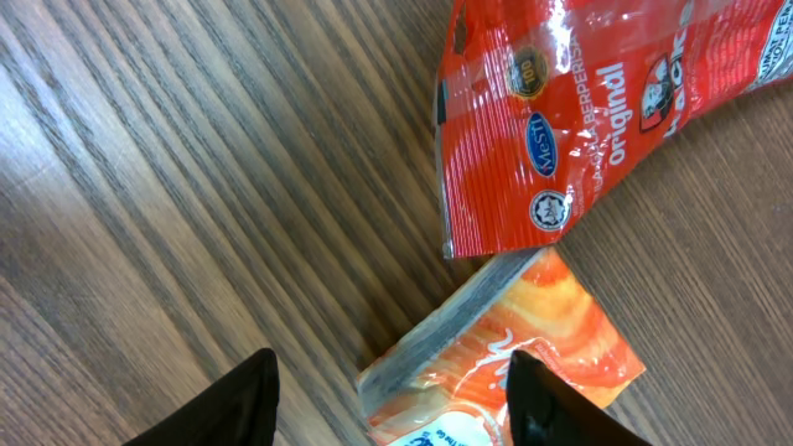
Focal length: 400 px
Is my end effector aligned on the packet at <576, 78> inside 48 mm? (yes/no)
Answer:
No
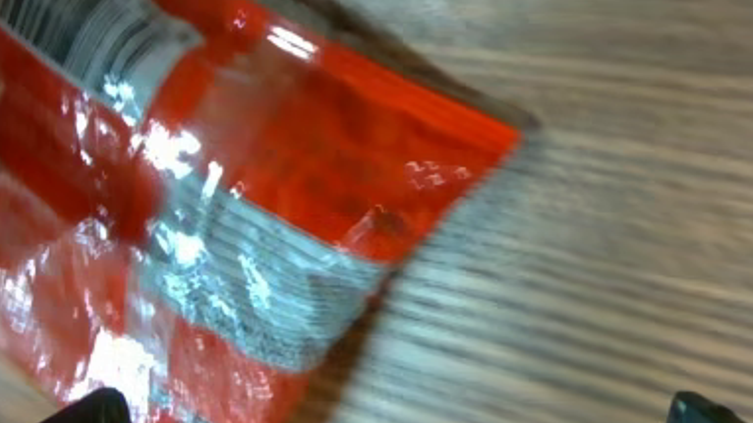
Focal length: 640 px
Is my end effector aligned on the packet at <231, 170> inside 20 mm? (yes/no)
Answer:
No
